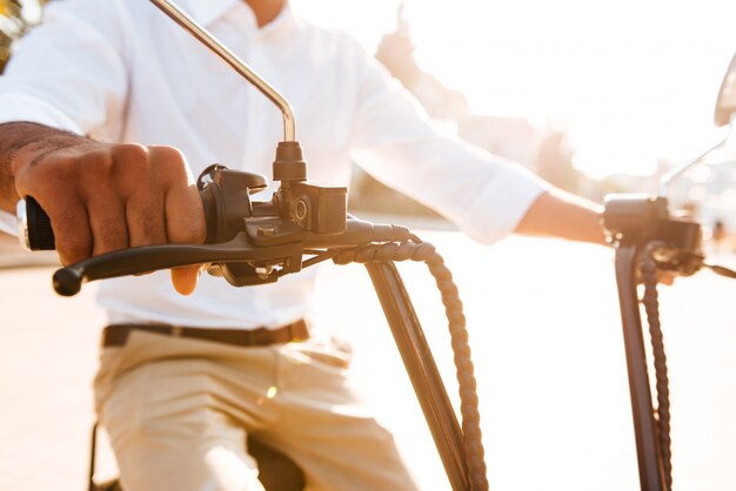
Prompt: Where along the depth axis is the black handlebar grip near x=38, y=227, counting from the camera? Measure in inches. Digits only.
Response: 24

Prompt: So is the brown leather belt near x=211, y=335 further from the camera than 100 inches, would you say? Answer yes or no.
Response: no

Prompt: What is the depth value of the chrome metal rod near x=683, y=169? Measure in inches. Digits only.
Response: 35

